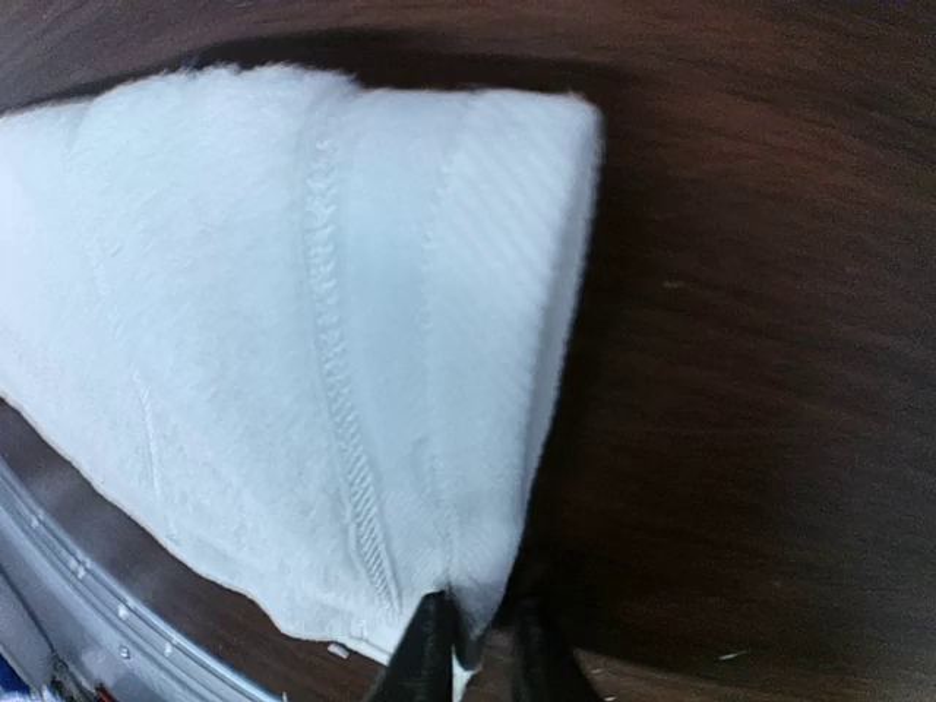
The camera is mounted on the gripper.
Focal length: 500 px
Operator: How far ahead, along the approach direction, is the towel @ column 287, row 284 from the gripper fingers? Give it in mm.
Robot: 8 mm.
Operator: how much left or right till im lined up with the towel
Give it in mm.
Robot: Left by 31 mm.
Operator: Robot, how far up or down in your own frame do you need to shift to line up with the towel? Give it in mm.
Robot: Up by 67 mm.
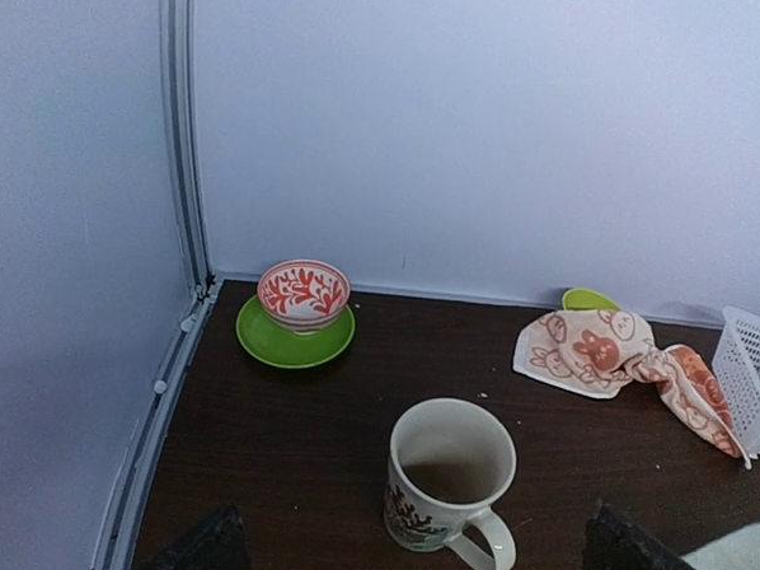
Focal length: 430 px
Operator: How far ahead, along the approach direction, is the green saucer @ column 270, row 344 from the gripper fingers? Give it in mm.
Robot: 380 mm.
Operator: how much left or right till im lined up with the green saucer
Give it in mm.
Robot: Left by 179 mm.
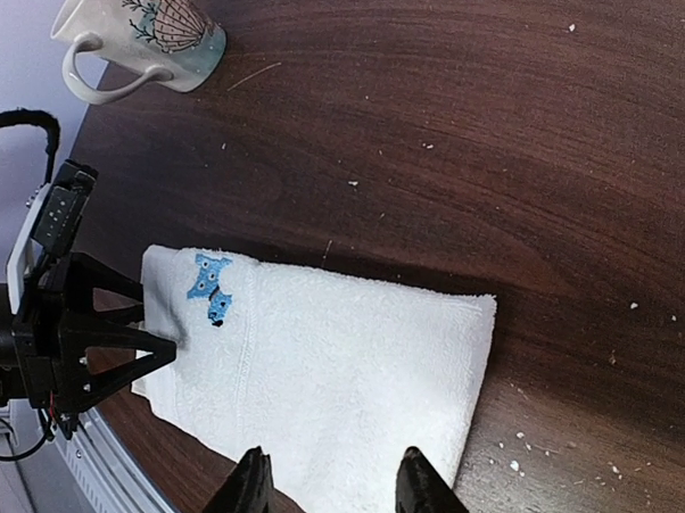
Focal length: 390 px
Operator: How far ahead, along the approach direction, is the cloth @ column 332, row 370 from the gripper fingers? Give it in mm.
Robot: 86 mm.
